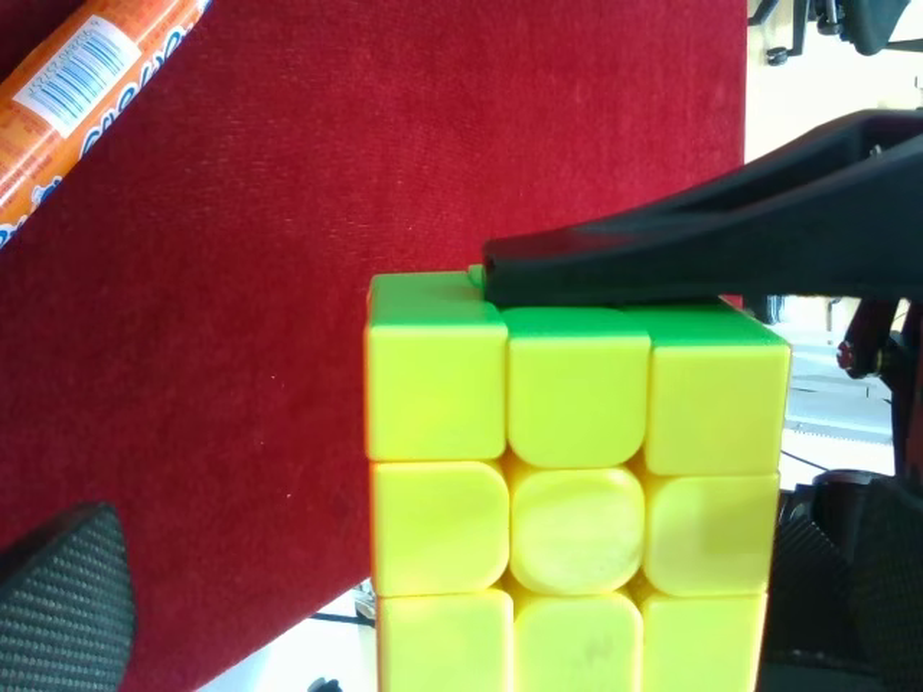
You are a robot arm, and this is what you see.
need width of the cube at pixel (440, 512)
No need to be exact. Roughly 2 cm.
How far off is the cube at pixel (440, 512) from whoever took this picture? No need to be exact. Roughly 12 cm.
